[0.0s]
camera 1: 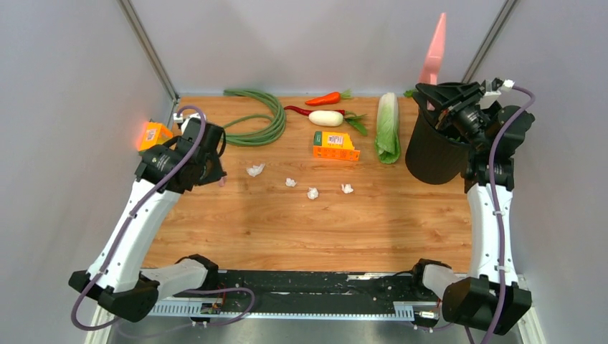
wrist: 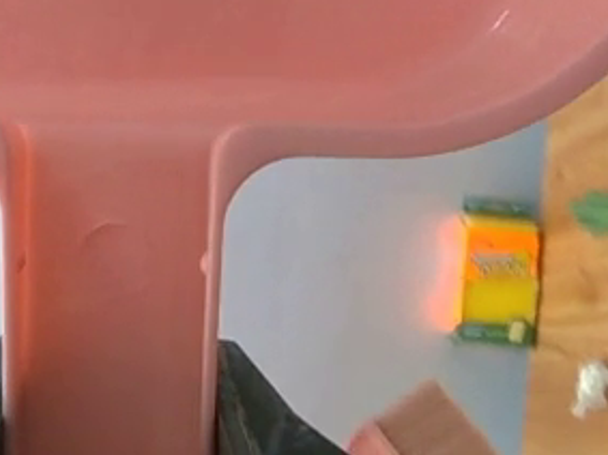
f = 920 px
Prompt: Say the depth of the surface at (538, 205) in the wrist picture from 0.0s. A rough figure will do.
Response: Approx. 41 inches.

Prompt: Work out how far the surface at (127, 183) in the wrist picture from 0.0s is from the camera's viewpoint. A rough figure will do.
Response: Approx. 4 inches.

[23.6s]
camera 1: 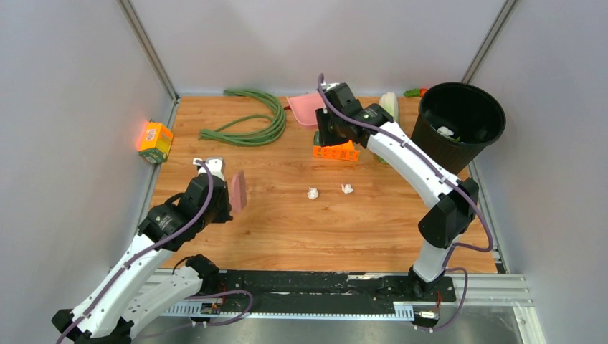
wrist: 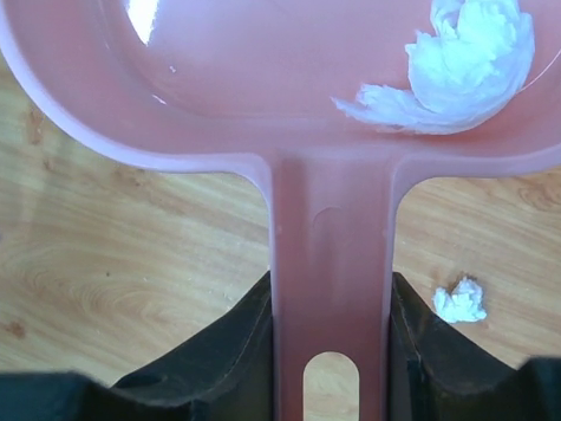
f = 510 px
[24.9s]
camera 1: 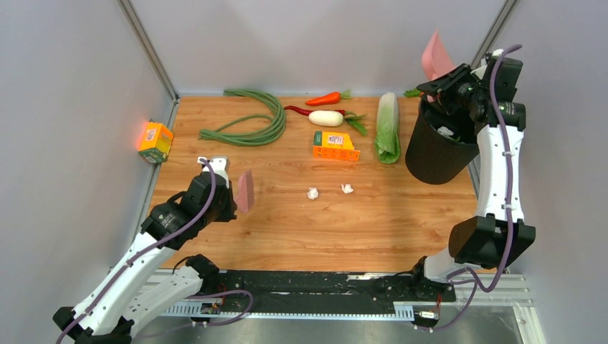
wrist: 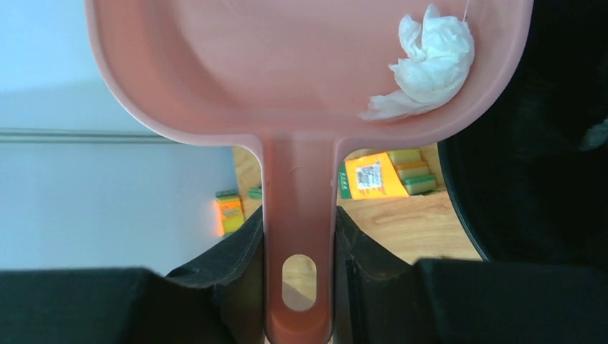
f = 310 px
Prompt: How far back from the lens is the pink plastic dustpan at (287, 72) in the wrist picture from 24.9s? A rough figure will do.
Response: Approx. 5 inches.

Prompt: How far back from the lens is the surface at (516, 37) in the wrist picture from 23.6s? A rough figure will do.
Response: Approx. 4 inches.

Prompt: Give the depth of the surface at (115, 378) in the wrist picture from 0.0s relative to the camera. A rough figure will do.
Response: Approx. 4 inches.

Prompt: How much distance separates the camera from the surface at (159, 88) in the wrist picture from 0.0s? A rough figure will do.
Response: Approx. 5 inches.

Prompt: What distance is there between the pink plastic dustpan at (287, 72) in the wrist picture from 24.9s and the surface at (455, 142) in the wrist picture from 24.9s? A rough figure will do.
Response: Approx. 4 inches.

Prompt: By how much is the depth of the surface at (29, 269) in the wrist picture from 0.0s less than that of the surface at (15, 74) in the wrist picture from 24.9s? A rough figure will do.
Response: 25 inches.

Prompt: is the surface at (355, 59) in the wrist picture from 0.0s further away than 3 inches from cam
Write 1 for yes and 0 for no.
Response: 1

